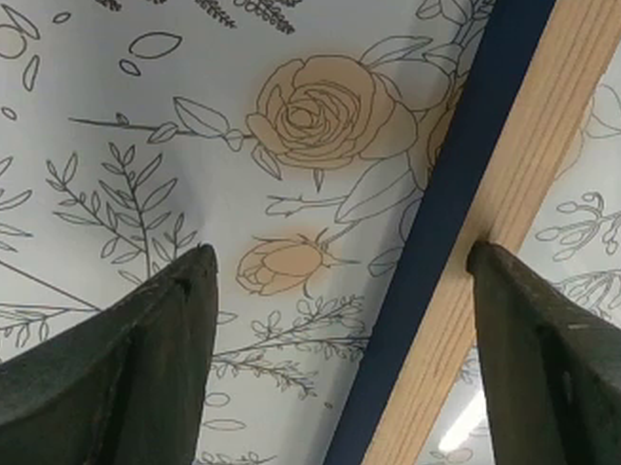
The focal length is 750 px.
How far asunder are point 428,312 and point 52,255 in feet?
0.26

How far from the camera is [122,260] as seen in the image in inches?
6.25

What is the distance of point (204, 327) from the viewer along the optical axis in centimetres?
13.8

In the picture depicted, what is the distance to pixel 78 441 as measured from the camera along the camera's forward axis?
77 mm

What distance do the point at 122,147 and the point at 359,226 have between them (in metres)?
0.05

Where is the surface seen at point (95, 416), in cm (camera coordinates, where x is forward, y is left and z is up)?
(8.2, 2.3, -1.9)

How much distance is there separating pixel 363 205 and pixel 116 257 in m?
0.05

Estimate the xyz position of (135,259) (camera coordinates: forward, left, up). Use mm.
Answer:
(159, 36, -5)

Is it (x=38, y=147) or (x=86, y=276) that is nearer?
(x=38, y=147)

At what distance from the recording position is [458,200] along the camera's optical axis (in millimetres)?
149

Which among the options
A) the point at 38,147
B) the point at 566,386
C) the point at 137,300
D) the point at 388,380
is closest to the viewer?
the point at 566,386

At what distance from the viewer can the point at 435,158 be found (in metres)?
0.15

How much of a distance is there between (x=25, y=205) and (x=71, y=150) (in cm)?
1.6

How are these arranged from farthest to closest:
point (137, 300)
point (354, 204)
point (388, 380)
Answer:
point (388, 380) > point (354, 204) > point (137, 300)

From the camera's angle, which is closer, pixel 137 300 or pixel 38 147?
pixel 137 300

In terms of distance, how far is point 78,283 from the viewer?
0.16 m

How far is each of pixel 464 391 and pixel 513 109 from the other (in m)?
0.11

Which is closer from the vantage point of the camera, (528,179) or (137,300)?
(137,300)

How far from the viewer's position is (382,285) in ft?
0.58

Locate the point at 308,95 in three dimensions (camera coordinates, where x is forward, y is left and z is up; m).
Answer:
(0.140, 0.000, 0.026)

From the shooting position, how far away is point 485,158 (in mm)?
140

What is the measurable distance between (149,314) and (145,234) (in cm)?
5.0

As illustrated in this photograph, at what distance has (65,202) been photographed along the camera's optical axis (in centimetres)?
14.6
